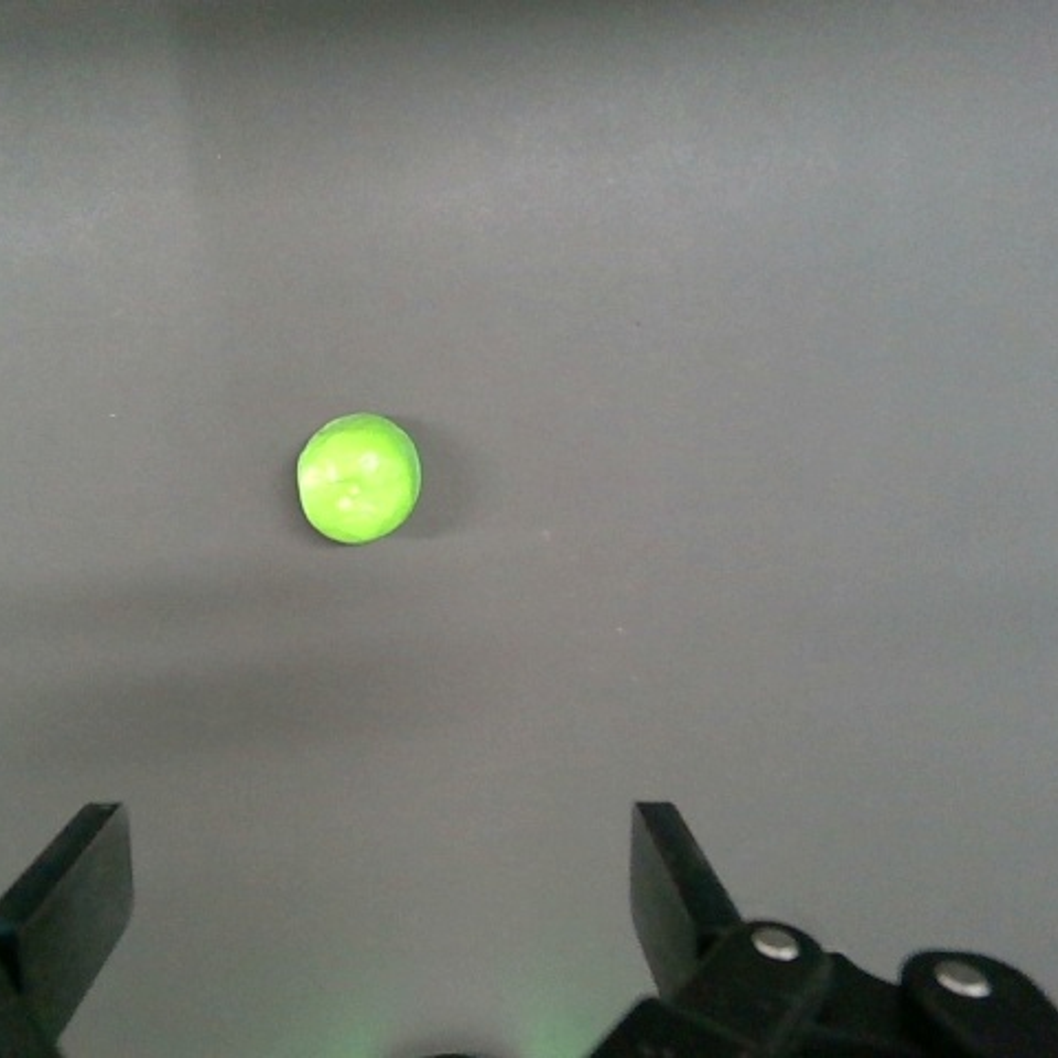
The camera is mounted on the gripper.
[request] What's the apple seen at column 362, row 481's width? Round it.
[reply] Looks like 8 cm.
